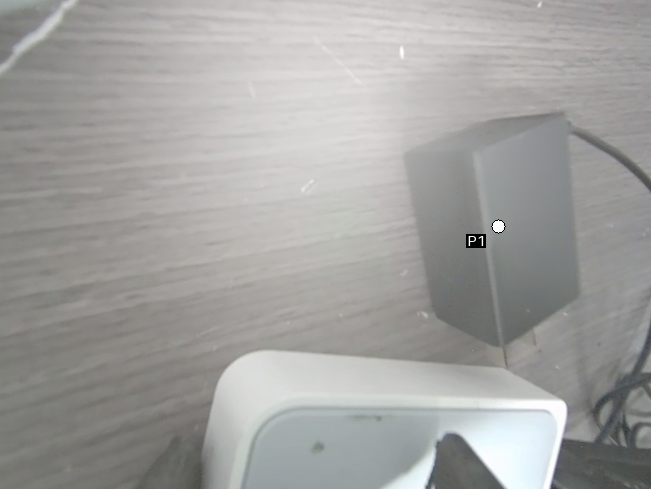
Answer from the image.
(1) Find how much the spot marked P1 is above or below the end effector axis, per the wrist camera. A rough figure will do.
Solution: 4 cm up
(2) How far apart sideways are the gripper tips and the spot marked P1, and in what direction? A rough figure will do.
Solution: 4 cm right
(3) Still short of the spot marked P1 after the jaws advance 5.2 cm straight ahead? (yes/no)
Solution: no
